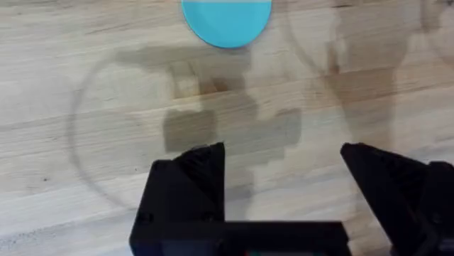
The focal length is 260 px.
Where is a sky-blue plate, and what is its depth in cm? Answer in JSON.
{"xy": [227, 20], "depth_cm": 32.8}
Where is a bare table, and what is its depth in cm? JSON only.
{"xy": [84, 84], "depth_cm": 31.7}
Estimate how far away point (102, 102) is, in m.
0.324
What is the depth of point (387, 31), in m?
0.376
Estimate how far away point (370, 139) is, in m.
0.402
